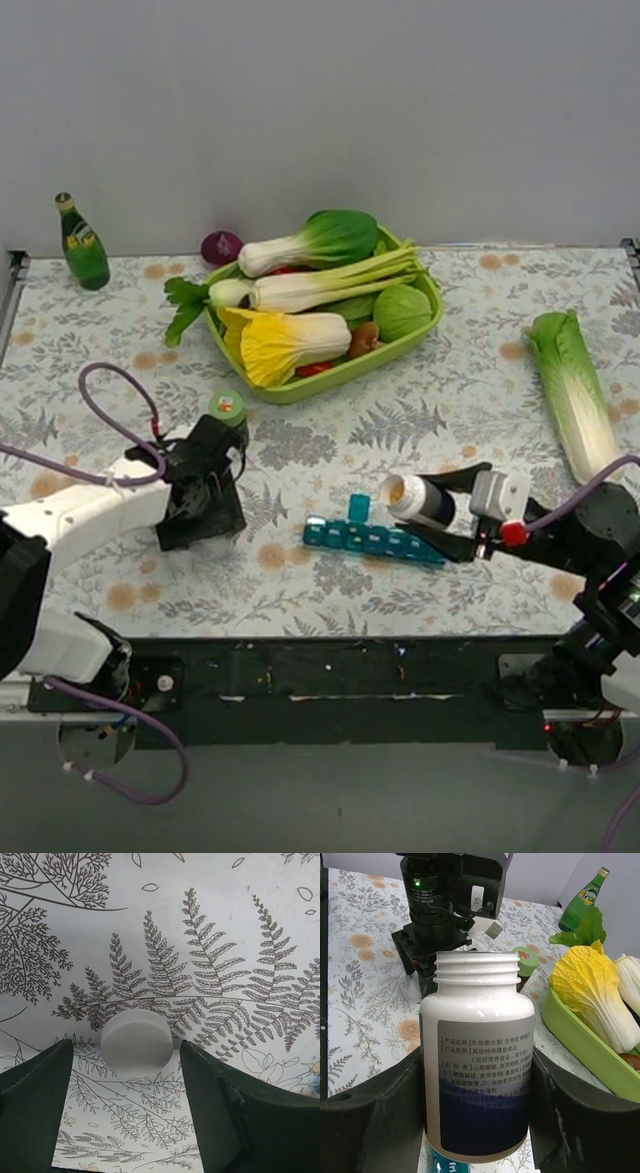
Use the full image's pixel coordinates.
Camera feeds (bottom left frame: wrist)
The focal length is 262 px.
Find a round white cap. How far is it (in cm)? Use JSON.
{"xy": [137, 1040], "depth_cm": 13.7}
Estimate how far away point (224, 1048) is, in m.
0.15
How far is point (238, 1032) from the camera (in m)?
0.15
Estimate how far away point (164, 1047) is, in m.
0.14
